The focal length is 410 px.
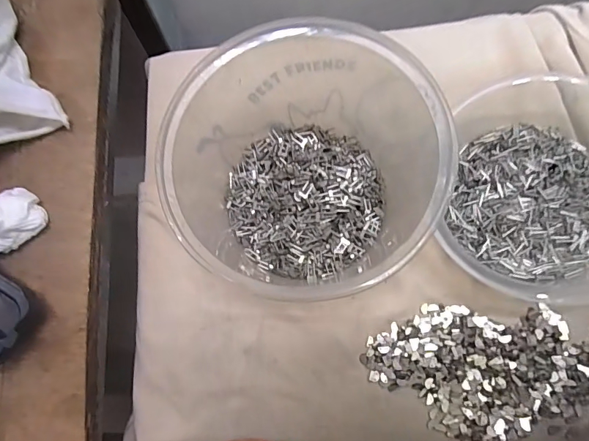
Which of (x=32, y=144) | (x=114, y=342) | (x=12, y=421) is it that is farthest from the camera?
(x=114, y=342)

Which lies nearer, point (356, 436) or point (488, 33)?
point (356, 436)

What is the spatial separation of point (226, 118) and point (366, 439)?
229 mm

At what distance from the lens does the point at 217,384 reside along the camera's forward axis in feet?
0.79

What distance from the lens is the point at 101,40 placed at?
0.907 ft

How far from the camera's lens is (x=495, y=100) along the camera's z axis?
29.1 centimetres

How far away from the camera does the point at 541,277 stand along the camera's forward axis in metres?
0.23

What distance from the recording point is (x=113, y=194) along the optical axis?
12.35 inches

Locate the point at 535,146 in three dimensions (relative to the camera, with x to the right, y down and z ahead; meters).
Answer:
(0.136, -0.040, 0.257)

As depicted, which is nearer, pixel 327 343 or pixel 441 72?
pixel 327 343

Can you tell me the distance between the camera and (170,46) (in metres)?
0.40

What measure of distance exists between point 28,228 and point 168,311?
9.7cm

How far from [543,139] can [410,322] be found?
12.9 cm

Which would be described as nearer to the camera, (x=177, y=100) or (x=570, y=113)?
(x=177, y=100)

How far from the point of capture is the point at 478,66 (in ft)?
0.97

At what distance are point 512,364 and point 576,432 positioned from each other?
0.05m

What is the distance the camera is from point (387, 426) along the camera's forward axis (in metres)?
0.23

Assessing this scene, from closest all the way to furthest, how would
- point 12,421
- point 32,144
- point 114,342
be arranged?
point 12,421
point 32,144
point 114,342

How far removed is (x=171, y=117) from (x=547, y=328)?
9.24 inches

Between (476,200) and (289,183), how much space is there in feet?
0.36

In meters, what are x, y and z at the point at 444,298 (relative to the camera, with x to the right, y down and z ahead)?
(0.087, 0.047, 0.250)

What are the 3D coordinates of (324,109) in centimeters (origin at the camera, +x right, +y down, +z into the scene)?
(1.9, -7.4, 29.7)

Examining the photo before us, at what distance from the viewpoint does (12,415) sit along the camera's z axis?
8.49 inches
